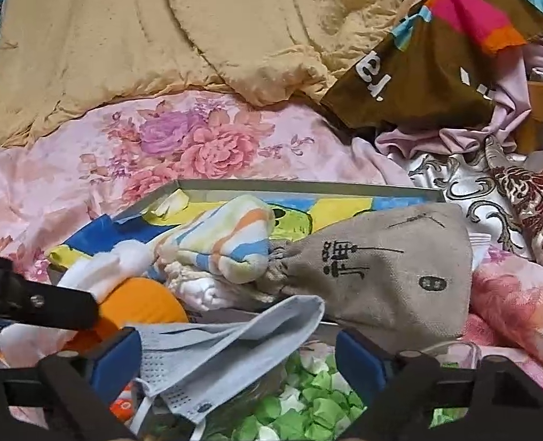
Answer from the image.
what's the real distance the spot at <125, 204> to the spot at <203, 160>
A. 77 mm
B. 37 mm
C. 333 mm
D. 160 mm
D. 160 mm
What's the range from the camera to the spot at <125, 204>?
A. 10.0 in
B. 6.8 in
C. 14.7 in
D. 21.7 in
D. 21.7 in
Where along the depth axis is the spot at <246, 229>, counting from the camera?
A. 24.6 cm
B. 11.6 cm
A. 24.6 cm
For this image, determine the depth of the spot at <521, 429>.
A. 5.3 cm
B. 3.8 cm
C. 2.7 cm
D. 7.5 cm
A. 5.3 cm
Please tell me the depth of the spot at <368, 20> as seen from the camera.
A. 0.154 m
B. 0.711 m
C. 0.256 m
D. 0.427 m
B. 0.711 m
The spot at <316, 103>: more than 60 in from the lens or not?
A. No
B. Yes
A. No
